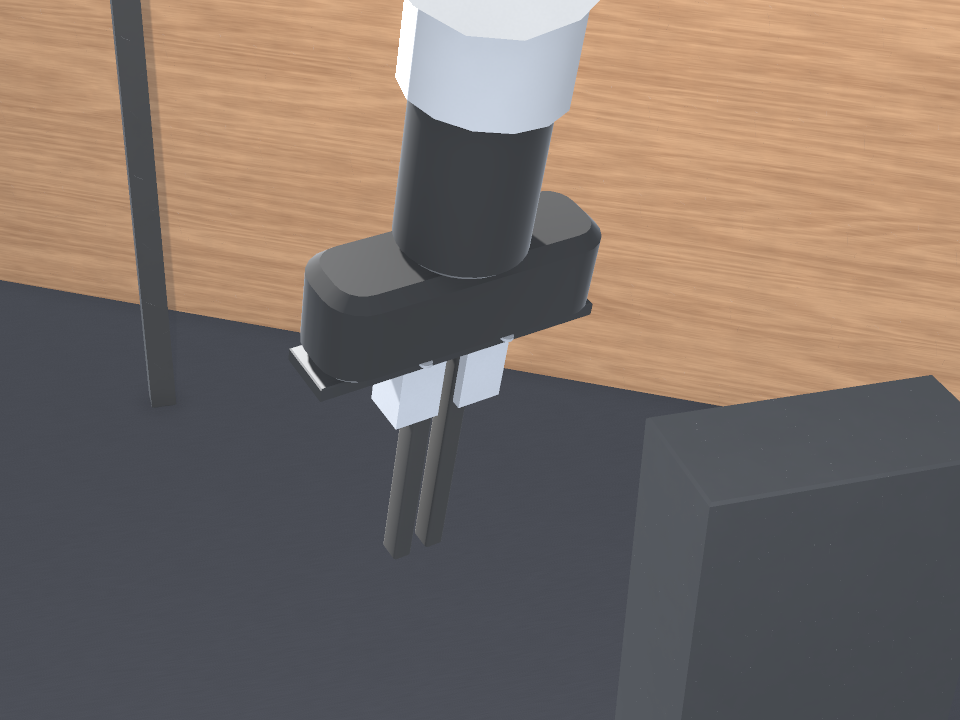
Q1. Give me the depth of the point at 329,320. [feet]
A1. 1.6

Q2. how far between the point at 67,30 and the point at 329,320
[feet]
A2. 9.3

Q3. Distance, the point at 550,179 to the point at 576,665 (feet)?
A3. 3.3

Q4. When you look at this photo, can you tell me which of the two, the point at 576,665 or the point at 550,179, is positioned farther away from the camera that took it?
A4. point at 550,179

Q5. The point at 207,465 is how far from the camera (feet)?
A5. 9.6

